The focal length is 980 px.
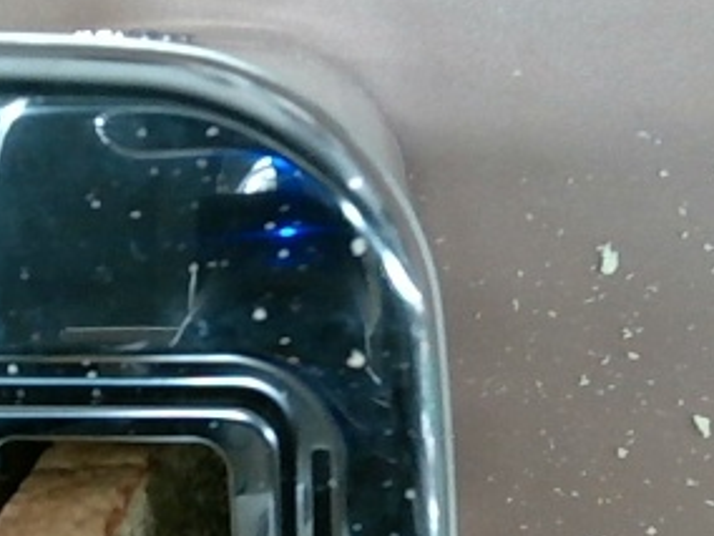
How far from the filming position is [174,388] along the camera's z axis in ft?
0.44

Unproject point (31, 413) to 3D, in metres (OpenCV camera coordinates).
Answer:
(-0.047, 0.021, 0.137)

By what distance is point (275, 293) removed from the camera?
13.2 cm

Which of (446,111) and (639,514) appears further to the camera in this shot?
(639,514)

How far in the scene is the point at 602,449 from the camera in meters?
0.33

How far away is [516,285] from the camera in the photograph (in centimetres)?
32.1

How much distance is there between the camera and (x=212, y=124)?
128 mm

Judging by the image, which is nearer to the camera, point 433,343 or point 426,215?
point 433,343

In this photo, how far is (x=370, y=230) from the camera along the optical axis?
13.2cm

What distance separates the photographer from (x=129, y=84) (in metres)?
0.13

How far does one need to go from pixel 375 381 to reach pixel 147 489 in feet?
0.14

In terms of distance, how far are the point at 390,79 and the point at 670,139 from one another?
8.9 cm

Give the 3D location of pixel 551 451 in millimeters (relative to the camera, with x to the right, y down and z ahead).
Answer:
(66, 63, 333)

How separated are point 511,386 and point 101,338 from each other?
0.22m

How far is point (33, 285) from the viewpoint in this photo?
0.13 metres

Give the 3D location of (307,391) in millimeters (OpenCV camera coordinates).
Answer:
(-7, 17, 135)

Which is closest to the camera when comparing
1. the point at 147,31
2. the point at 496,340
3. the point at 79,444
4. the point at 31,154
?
the point at 31,154

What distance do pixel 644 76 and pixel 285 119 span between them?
205mm

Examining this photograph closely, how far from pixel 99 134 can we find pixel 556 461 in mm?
246

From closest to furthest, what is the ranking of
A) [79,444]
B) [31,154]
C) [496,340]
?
1. [31,154]
2. [79,444]
3. [496,340]

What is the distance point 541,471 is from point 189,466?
0.20 meters

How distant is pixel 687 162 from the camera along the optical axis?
31.3 cm

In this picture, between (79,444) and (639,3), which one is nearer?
(79,444)
